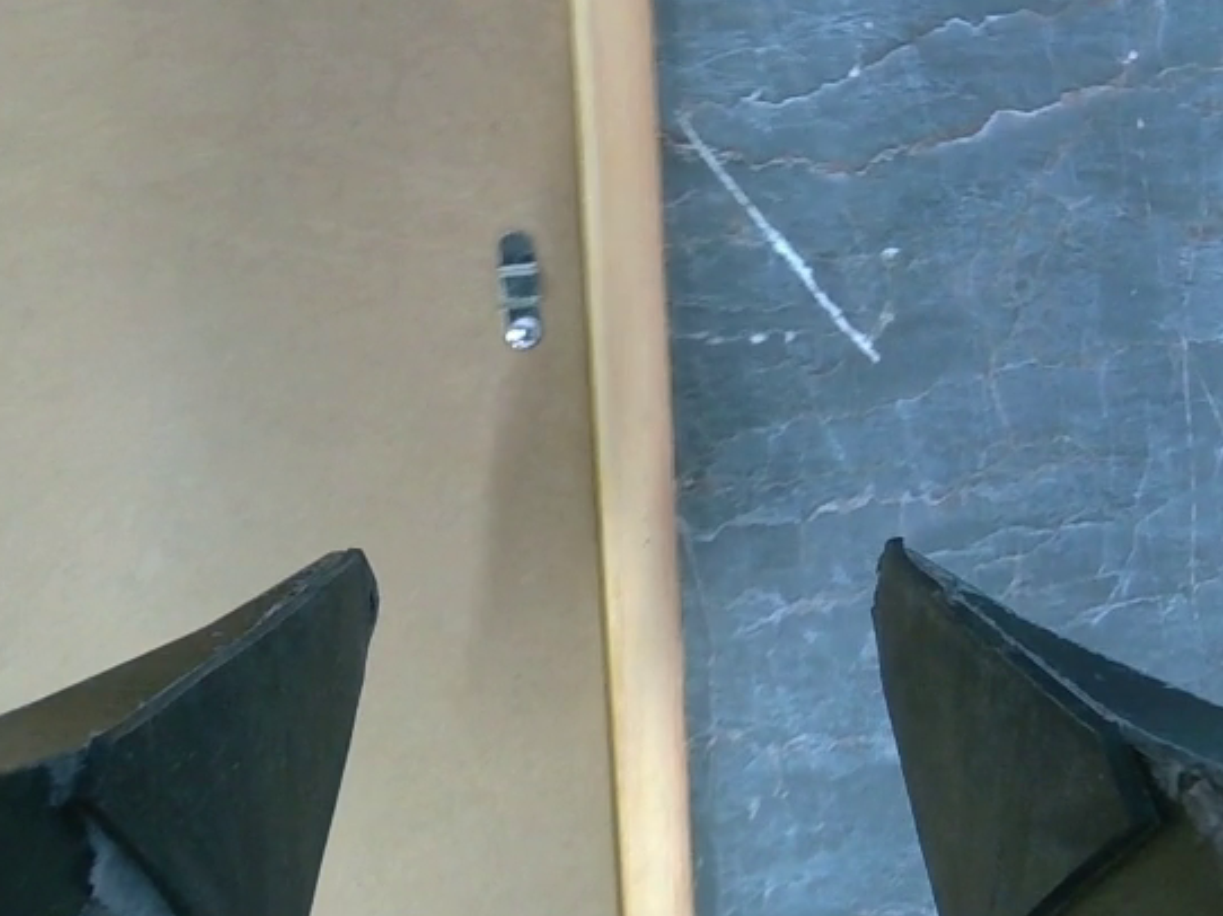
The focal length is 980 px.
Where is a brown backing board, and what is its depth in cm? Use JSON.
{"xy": [113, 163], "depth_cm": 19.5}
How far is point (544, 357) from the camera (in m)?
0.211
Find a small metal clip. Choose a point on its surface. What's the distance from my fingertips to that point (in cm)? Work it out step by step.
Where the fingertips would meet: at (620, 571), depth ≈ 15.0 cm
Small metal clip: at (520, 276), depth ≈ 20.6 cm
Forward = object depth − fingertip depth = 20.6 − 15.0 = 5.6 cm
Right of the fingertips ≈ -2.2 cm
Down from the fingertips ≈ -5.6 cm
Distance = √(forward² + right² + down²) = √(5.6² + (-2.2)² + (-5.6)²) = 8.2 cm
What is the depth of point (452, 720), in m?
0.222
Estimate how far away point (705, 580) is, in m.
0.224
